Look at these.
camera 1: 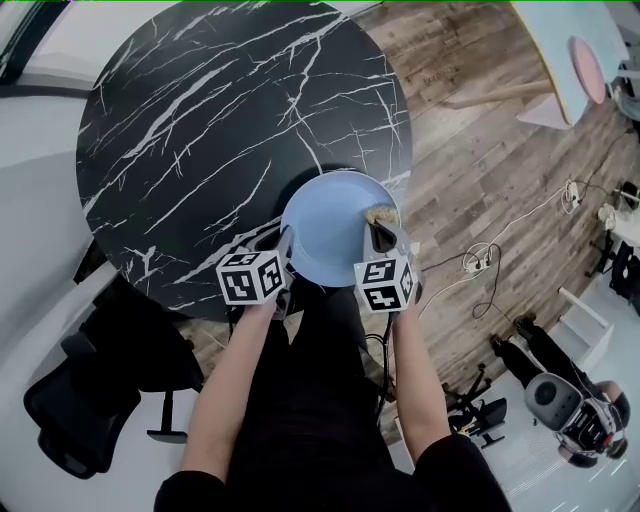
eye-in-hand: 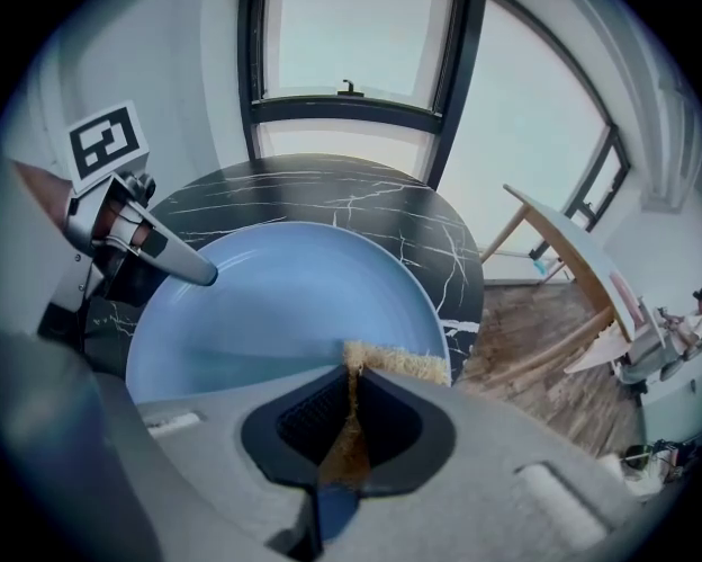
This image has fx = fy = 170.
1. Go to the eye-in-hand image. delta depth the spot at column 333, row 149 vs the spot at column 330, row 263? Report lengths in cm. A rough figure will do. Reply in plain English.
Seen from the camera, the spot at column 333, row 149 lies further off than the spot at column 330, row 263 by about 56 cm.
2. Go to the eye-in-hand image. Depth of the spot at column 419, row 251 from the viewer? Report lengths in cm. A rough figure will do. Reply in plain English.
The camera is separated from the spot at column 419, row 251 by 21 cm.
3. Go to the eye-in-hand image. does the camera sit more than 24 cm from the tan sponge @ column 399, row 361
no
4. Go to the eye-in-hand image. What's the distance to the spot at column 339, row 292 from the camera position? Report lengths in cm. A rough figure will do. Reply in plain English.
In camera coordinates, the spot at column 339, row 292 has a depth of 15 cm.
